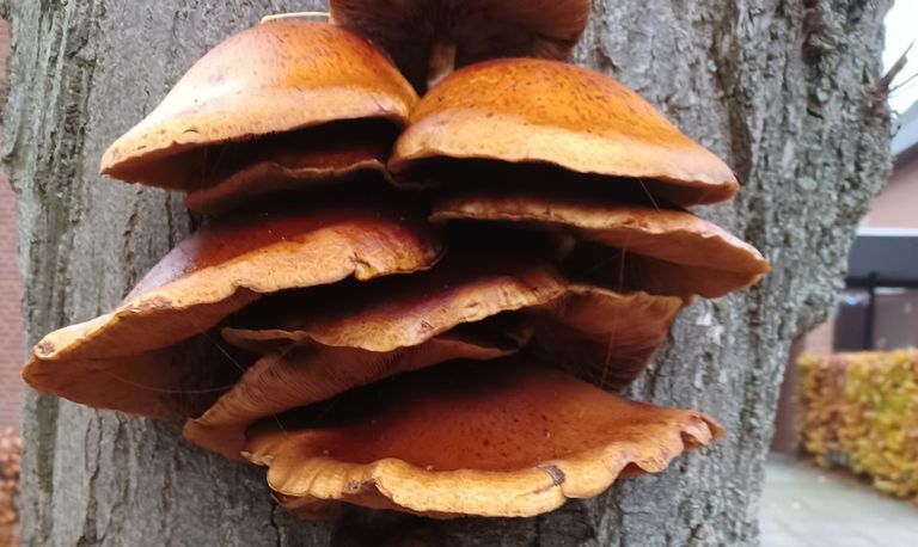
Camera distance of the spotted mushroom cap seen at (469, 444)? Round it.

41 centimetres

Relative to the camera, is the spot at pixel (679, 104) farther off than the spot at pixel (471, 403)?

yep

what is distance of the spot at pixel (375, 438) to the camera
Round it.

42 centimetres

At what distance from the camera does the spot at pixel (255, 2) appear? Round it.

49 centimetres

Any idea how far the spot at pixel (255, 2) is from the spotted mushroom cap seen at (469, 444)? Round it.

21 centimetres

